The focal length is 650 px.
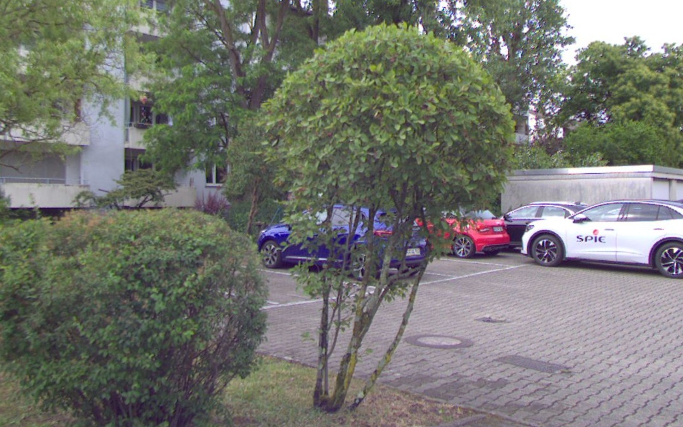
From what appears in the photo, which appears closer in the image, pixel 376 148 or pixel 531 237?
pixel 376 148

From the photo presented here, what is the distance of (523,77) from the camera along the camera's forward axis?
45.8 metres

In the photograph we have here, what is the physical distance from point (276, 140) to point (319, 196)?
2.07 feet

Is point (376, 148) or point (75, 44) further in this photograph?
point (75, 44)

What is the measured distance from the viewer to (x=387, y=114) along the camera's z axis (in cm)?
391

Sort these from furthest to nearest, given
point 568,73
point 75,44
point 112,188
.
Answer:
1. point 568,73
2. point 112,188
3. point 75,44

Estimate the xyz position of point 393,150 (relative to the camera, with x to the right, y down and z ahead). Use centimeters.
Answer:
(30, -35, 374)

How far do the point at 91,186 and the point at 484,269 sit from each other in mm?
21793

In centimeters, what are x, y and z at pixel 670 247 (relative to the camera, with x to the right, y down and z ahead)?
(682, 67, 1373)

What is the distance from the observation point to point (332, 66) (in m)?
4.01

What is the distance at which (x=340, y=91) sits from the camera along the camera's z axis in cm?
391

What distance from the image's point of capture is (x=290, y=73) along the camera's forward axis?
14.4 ft

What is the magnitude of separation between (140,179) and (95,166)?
3387mm

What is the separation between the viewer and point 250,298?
10134 mm

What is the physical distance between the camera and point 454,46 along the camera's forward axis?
4058 millimetres

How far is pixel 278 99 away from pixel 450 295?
278 inches

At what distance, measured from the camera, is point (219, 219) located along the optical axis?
12.3 feet

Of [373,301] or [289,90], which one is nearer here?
[289,90]

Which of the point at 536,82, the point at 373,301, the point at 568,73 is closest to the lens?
the point at 373,301

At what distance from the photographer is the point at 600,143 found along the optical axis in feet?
132

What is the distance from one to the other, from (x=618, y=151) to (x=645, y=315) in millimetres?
32679

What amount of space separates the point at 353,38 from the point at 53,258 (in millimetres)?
2162

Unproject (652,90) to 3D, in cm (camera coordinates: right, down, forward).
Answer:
(2176, -830, 4606)
